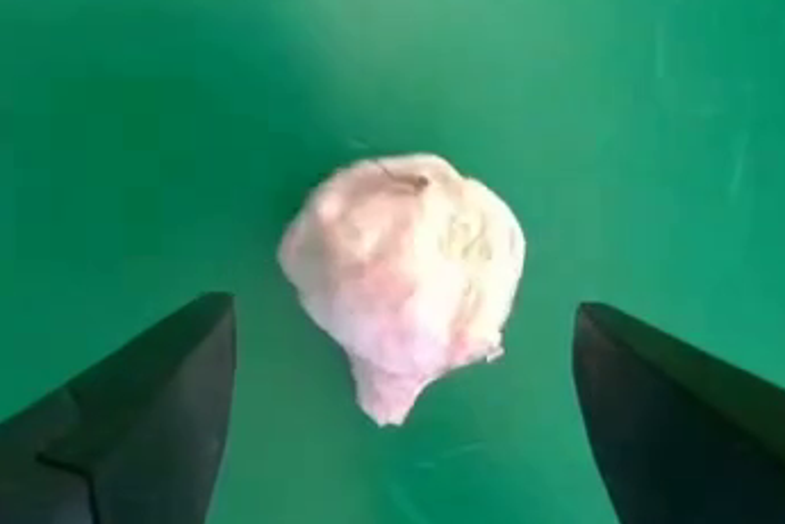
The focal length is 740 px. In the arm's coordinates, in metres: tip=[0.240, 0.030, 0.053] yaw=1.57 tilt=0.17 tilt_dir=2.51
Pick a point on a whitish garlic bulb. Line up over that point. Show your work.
Whitish garlic bulb: pixel (403, 238)
Spot straight below the gripper: (399, 296)
Offset right in the image: about 0.001 m
Offset up in the image: about 0.009 m
Image right, in the arm's axes = (cos(yaw), sin(yaw)) = (cos(1.57), sin(1.57)) = (0.001, 1.000)
Image up, in the arm's axes = (-sin(yaw), cos(yaw)) = (-1.000, 0.001)
Move = offset right * image right + offset up * image up = 0.001 * (0.001, 1.000) + 0.009 * (-1.000, 0.001) = (-0.009, 0.001) m
New position = tip + move = (0.240, 0.030) + (-0.009, 0.001) = (0.231, 0.031) m
Distance to move = sqrt((-0.009)^2 + 0.001^2) = 0.009 m
Already lined up (within 0.02 m)? 0.009 < 0.02, so yes
